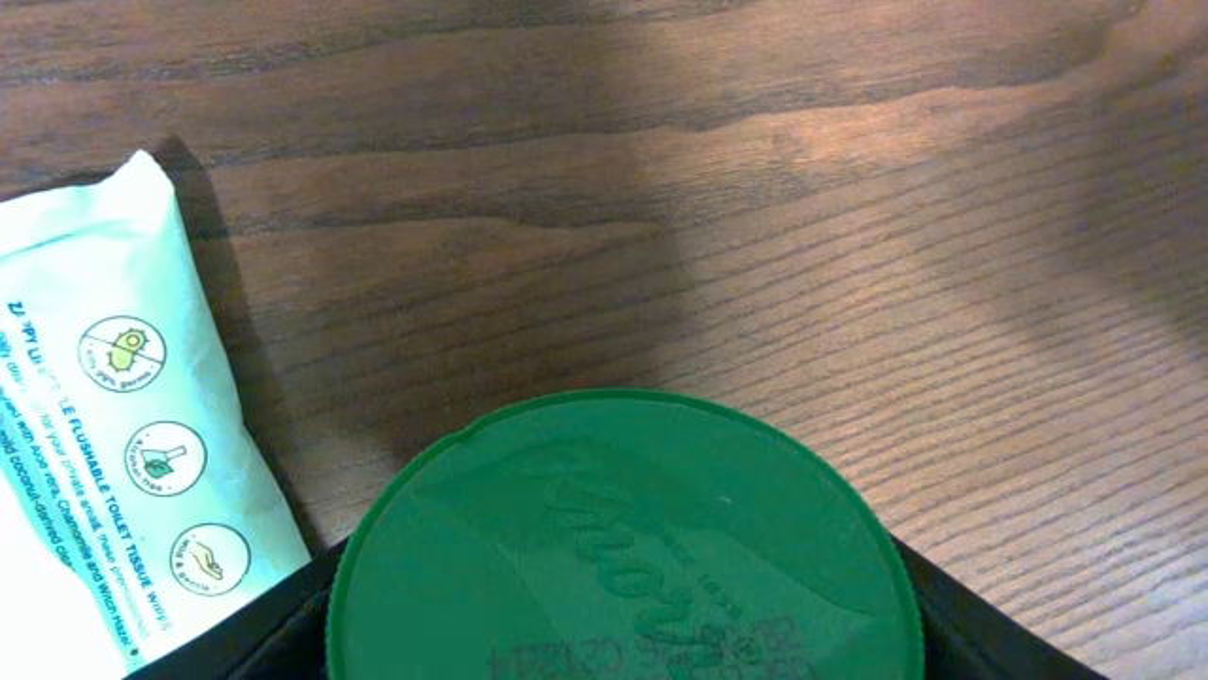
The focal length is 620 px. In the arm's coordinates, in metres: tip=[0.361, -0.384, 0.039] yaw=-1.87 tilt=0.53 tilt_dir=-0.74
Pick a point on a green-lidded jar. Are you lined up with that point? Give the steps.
Green-lidded jar: at (623, 539)
Going straight down, the gripper lands at: (602, 558)
Gap right in the picture: about -0.004 m
Gap up in the picture: about 0.011 m
Picture right, in the arm's axes = (cos(yaw), sin(yaw)) = (cos(-1.87), sin(-1.87)) = (-0.295, -0.956)
Picture up, in the arm's axes = (-sin(yaw), cos(yaw)) = (0.956, -0.295)
Move = gap right * picture right + gap up * picture up = -0.004 * (-0.295, -0.956) + 0.011 * (0.956, -0.295) = (0.012, 0.001) m
Goal = tip + move = (0.361, -0.384) + (0.012, 0.001) = (0.373, -0.383) m
Length of the move = sqrt(0.012^2 + 0.001^2) = 0.012 m
Lined up (within 0.02 m)? 0.012 < 0.02, so yes
